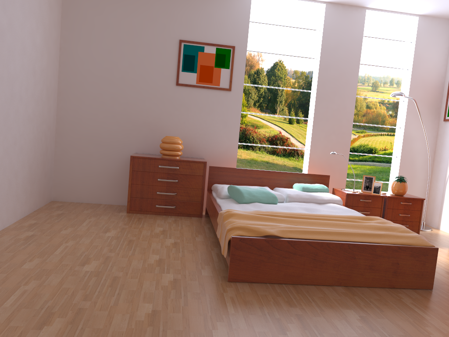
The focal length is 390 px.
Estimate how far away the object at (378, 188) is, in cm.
421.2
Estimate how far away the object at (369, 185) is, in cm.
430.8
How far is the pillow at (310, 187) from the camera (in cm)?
430.6
